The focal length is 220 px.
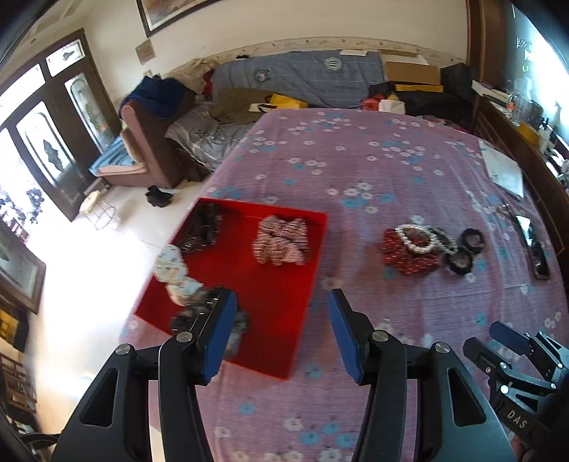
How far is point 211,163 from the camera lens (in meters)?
1.477

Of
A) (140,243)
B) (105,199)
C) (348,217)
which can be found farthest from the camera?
(105,199)

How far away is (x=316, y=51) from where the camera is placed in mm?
1215

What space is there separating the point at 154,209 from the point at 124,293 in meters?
0.812

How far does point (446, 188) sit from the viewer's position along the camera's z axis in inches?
14.28

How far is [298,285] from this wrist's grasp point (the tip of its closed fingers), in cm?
16.7

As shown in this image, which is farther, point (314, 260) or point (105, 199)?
point (105, 199)

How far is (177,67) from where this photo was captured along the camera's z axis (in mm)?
1359

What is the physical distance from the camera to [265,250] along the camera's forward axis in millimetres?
311

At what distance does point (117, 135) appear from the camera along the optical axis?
2.480m

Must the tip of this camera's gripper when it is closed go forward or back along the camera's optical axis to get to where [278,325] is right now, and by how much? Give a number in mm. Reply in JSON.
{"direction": "forward", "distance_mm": 134}

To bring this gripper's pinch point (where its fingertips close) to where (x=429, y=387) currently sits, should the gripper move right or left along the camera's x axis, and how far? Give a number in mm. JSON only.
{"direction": "right", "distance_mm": 51}

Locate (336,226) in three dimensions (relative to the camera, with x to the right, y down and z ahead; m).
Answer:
(0.086, -0.018, 0.346)

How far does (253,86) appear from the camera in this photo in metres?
1.459

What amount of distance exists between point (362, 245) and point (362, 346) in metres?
0.265

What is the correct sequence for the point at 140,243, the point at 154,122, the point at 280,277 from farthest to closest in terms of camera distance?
the point at 140,243, the point at 154,122, the point at 280,277

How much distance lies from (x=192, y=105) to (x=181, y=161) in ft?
1.760

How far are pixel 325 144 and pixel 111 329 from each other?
1681 mm

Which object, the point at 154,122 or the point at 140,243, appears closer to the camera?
the point at 154,122

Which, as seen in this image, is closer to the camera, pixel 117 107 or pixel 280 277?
pixel 280 277

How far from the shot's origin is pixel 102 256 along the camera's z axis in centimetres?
151.2

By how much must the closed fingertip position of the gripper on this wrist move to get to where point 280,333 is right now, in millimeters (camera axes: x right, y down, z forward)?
(-3, 86, 128)

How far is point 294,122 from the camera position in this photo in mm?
598

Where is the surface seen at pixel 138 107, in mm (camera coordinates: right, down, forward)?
(-1064, -956, 1132)

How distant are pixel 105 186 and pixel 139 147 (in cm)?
143.9

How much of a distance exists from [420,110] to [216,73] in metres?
1.702

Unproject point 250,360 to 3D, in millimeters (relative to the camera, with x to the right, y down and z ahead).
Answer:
(-41, 154, 240)
